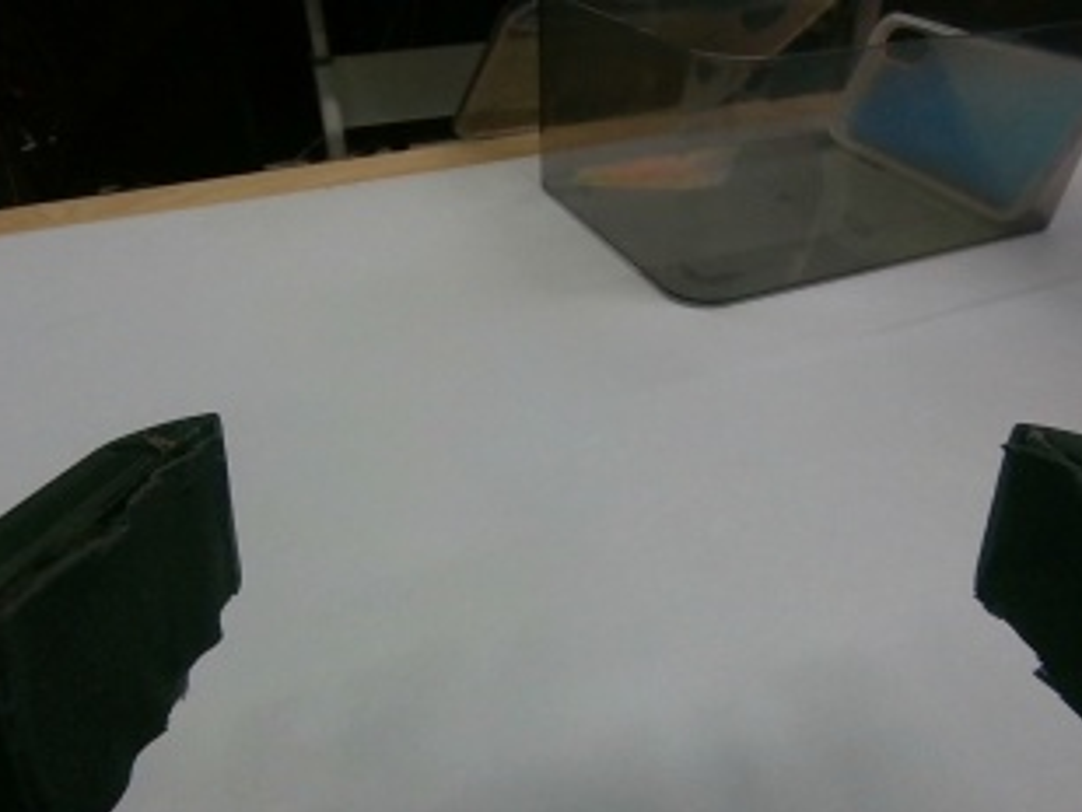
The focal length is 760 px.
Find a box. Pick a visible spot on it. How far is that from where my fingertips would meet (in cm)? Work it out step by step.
Where the fingertips would meet: at (604, 464), depth ≈ 11.2 cm
Box: at (814, 180), depth ≈ 29.6 cm
Forward = object depth - fingertip depth = 29.6 - 11.2 = 18.4 cm
Right of the fingertips ≈ 10.0 cm
Down from the fingertips ≈ -10.0 cm
Distance = sqrt(forward^2 + right^2 + down^2) = sqrt(18.4^2 + 10.0^2 + (-10.0)^2) = 23.2 cm
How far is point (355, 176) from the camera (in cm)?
47.8
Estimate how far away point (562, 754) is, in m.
0.167
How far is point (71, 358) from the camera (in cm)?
28.9
